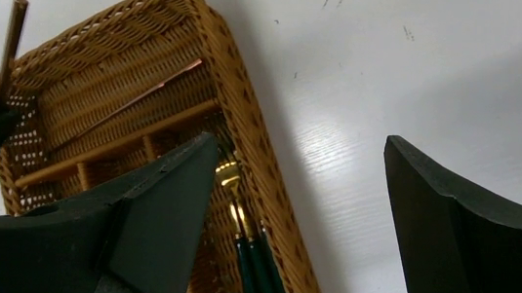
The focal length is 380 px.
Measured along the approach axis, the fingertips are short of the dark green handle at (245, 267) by 0.028 meters.
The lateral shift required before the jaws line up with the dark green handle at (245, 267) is 0.061 meters left.
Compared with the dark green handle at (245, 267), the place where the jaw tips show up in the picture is higher.
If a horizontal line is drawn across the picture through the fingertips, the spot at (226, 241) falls below it.
